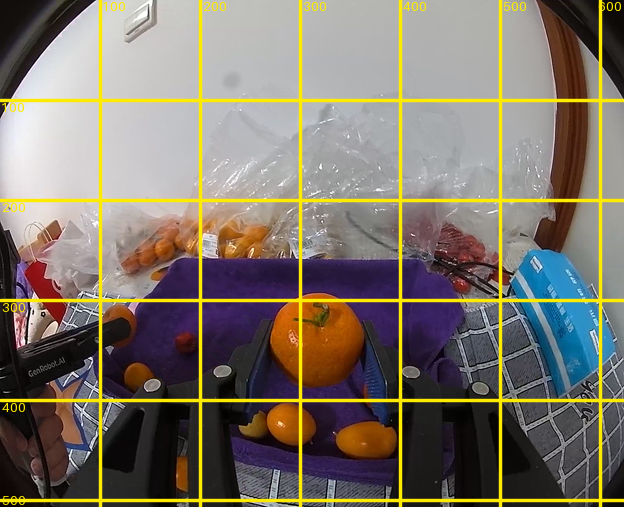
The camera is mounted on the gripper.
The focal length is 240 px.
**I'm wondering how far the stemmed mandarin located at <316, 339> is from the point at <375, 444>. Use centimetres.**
9.8

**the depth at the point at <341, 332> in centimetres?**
9.7

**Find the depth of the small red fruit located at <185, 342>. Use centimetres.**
21.3

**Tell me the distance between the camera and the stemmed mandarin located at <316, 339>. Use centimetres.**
9.3

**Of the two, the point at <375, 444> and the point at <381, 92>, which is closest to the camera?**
point at <375, 444>

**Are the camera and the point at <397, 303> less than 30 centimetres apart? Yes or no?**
Yes

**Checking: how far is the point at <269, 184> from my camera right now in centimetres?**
32.2

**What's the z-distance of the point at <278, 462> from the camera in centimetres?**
11.7

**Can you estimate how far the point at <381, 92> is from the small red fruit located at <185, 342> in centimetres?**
41.1

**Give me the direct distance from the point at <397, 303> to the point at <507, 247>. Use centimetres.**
23.0

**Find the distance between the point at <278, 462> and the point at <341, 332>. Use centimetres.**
11.0

